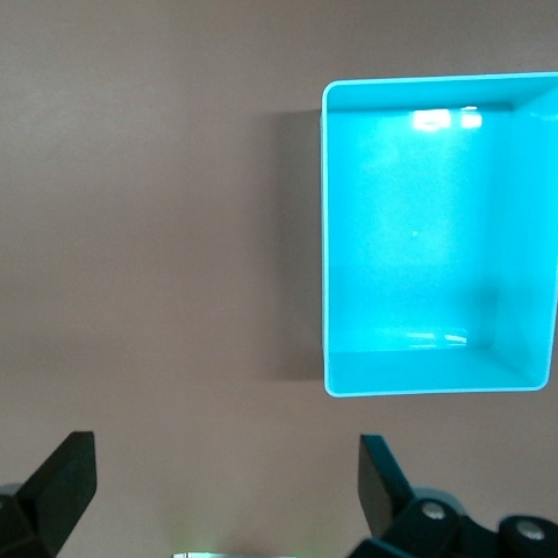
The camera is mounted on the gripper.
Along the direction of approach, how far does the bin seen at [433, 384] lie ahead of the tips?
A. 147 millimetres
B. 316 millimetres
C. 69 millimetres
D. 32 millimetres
B.

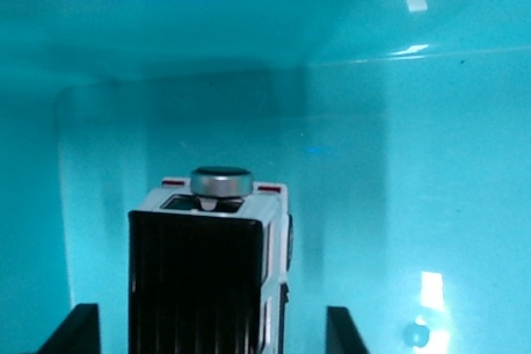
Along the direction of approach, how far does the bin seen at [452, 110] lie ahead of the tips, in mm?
13 millimetres

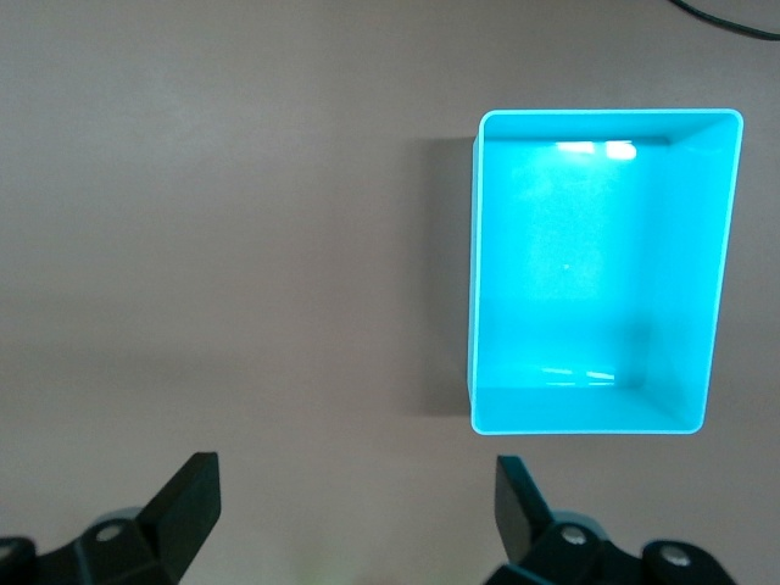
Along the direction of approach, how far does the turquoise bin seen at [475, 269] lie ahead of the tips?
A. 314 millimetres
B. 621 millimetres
A.

